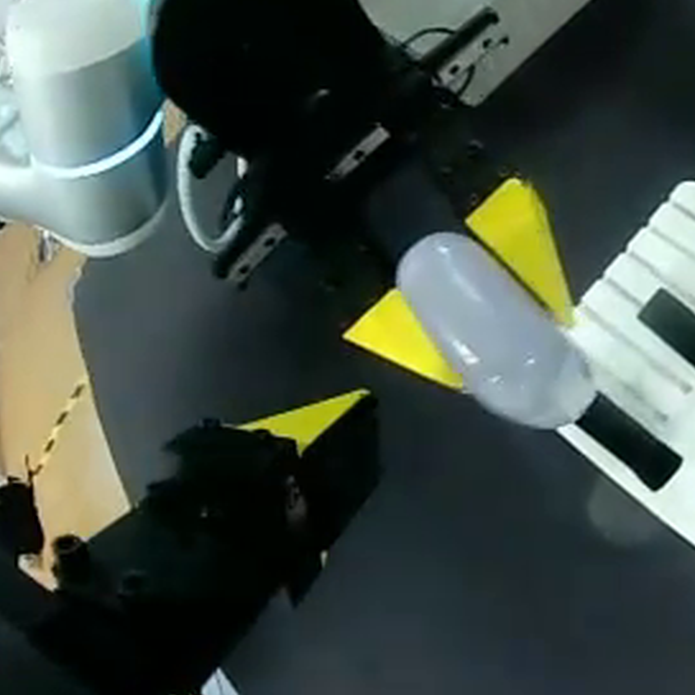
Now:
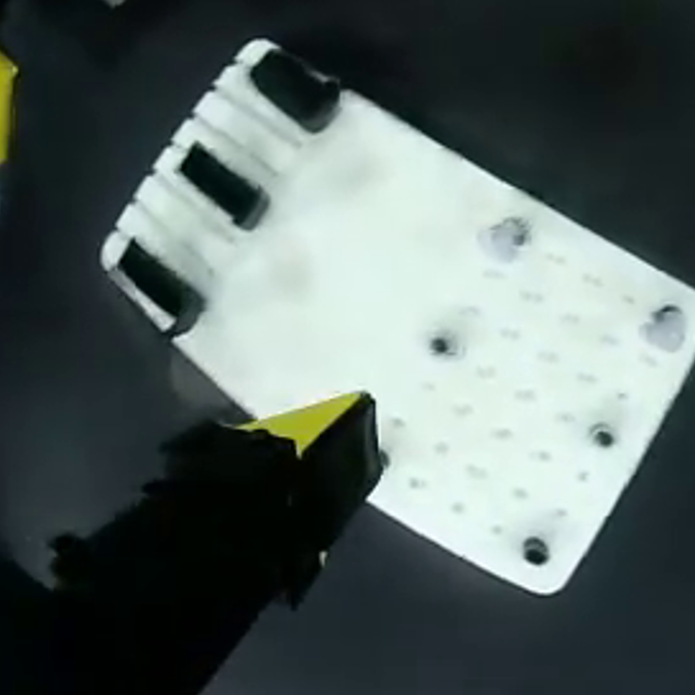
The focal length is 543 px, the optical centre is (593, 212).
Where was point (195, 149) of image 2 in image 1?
[662, 297]
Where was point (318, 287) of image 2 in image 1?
out of view
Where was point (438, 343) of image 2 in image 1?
out of view
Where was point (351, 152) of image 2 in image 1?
out of view
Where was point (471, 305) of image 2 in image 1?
out of view
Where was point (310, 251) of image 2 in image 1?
out of view
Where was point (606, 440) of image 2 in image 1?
out of view
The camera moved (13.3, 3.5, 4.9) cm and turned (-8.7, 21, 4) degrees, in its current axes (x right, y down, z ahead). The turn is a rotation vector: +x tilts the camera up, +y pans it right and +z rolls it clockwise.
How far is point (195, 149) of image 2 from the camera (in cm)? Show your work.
Same point in image 1: (662, 297)
Lens distortion: too large to triangulate
Depth by eye ≈ 21.3 cm
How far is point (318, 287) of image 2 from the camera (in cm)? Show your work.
Same point in image 1: out of view, so can't triangulate
Depth by eye ≈ 22.6 cm
